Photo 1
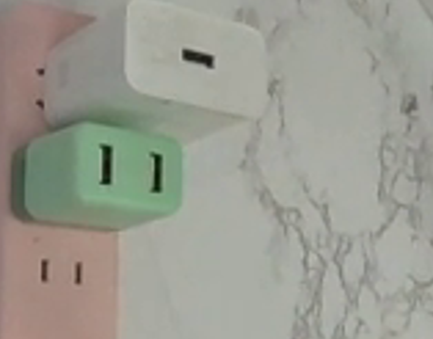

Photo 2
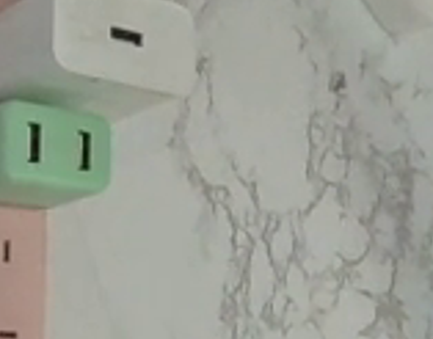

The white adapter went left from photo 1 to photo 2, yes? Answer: yes
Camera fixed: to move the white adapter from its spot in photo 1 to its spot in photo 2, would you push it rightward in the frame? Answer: no
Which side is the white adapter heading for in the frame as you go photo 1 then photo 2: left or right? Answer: left
